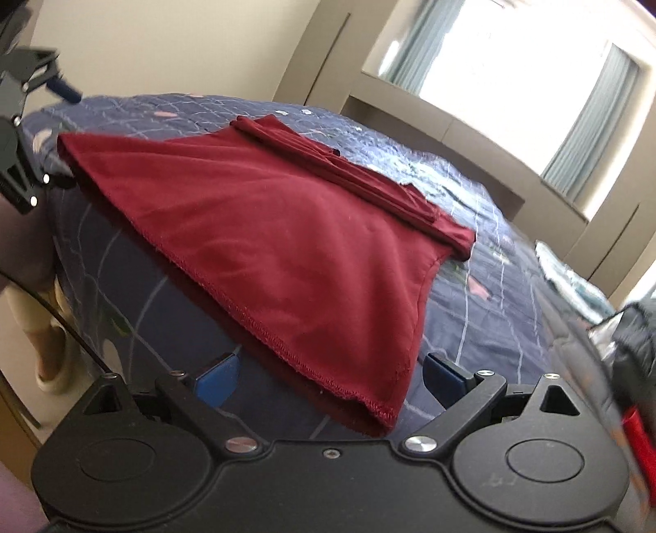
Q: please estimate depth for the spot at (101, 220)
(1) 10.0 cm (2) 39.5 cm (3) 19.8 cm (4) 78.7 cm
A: (3)
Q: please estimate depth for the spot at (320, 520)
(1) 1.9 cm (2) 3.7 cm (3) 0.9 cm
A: (2)
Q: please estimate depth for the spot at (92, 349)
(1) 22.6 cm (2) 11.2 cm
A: (1)
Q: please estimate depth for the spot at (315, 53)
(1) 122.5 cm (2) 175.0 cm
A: (2)
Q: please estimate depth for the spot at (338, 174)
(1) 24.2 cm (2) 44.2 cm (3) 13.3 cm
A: (2)
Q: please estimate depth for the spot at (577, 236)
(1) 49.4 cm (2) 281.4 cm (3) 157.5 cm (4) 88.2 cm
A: (3)
